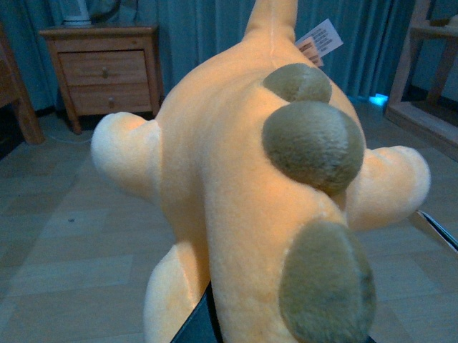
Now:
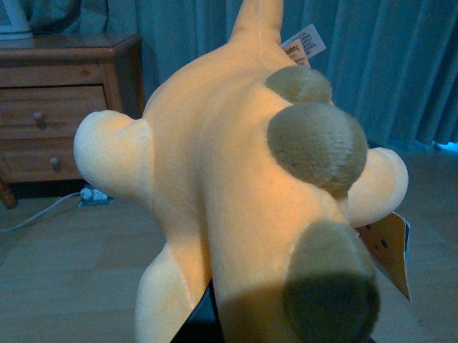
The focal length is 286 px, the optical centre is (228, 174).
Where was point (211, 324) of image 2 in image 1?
on the gripper
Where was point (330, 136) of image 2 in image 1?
moved
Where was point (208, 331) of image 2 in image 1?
on the gripper
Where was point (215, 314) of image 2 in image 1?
on the gripper
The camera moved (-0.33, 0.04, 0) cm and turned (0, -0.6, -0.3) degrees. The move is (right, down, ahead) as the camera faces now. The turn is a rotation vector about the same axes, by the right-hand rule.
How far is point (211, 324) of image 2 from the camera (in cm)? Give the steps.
Match in image 1: it moves with the camera, so can't triangulate
Estimated depth ≈ 6.3 cm
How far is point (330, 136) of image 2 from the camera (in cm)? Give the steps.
Match in image 1: it moved, so can't triangulate
Estimated depth ≈ 5.5 cm
